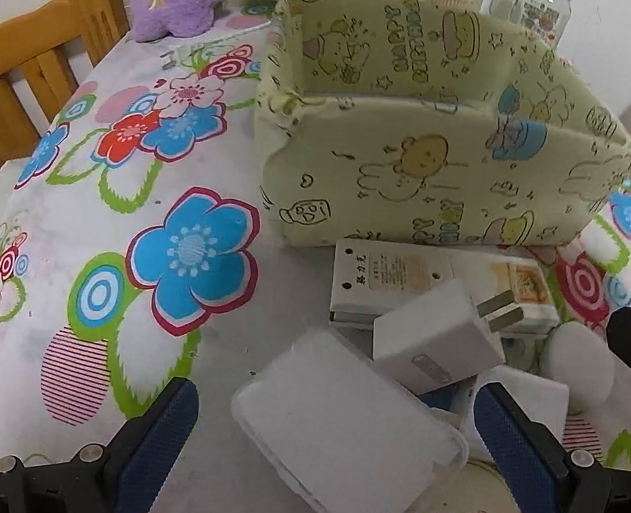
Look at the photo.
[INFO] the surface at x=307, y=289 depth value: 0.183 meters
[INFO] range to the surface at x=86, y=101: 0.292 meters
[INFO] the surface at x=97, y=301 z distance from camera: 0.179 meters
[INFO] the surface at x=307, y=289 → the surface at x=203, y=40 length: 0.356 meters
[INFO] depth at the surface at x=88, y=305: 0.177 meters
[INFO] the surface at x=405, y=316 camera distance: 0.137 meters
